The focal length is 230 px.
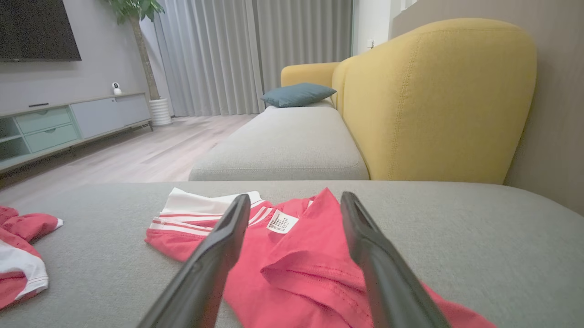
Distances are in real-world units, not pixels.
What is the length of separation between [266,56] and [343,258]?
383.2 centimetres

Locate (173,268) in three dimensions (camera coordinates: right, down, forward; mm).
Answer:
(-136, 99, 257)

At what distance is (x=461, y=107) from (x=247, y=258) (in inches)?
20.75

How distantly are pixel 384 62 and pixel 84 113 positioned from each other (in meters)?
2.64

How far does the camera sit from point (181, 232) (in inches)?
11.05

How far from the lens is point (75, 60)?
2185 millimetres

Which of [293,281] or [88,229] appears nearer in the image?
[293,281]

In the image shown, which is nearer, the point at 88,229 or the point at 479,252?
the point at 479,252

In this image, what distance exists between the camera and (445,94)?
0.46 m

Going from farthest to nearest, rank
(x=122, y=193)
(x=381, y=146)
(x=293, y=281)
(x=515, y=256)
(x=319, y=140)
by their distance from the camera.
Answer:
(x=319, y=140), (x=381, y=146), (x=122, y=193), (x=515, y=256), (x=293, y=281)

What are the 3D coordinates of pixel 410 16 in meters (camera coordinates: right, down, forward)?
(0.637, -0.898, 1.177)

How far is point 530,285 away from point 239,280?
0.942 feet

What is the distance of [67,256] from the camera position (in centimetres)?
28.5

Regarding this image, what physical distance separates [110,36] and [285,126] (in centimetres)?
317.2

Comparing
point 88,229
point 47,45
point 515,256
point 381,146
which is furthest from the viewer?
point 47,45

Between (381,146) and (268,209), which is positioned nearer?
(268,209)

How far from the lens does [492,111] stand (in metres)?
0.47

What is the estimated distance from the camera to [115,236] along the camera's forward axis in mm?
318

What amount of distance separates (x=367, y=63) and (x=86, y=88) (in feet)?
10.00

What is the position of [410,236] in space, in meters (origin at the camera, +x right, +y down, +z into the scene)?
(0.150, 0.068, 0.284)

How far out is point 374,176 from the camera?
0.65m

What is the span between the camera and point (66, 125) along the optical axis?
6.208 ft

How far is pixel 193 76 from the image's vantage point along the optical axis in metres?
3.67
